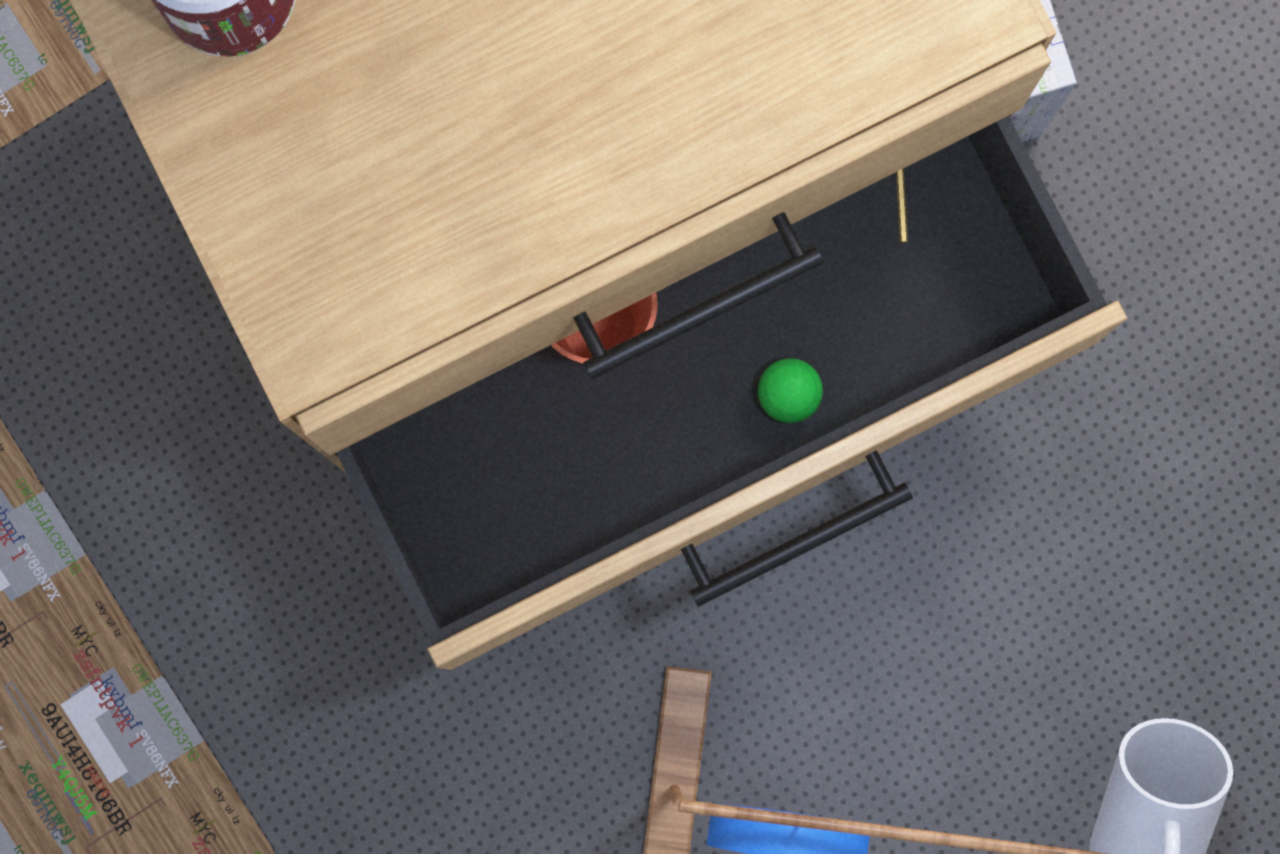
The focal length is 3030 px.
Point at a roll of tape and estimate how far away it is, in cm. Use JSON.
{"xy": [780, 838], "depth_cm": 172.0}
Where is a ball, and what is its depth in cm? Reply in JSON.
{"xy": [790, 390], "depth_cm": 184.4}
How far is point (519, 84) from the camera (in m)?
1.621
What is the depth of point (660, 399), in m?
1.883
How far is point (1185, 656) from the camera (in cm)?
201.6
